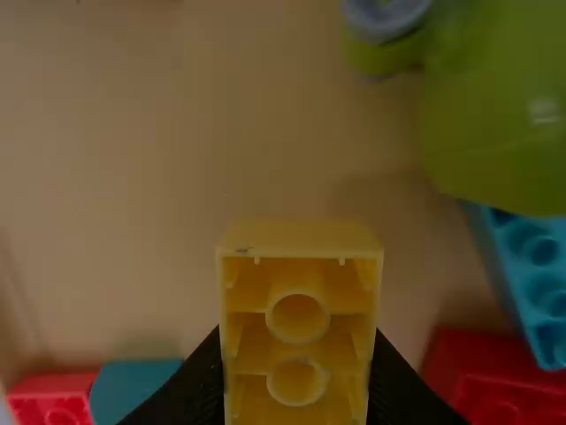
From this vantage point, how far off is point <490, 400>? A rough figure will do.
approx. 10 cm

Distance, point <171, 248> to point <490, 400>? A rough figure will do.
approx. 11 cm

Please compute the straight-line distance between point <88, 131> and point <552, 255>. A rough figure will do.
approx. 14 cm

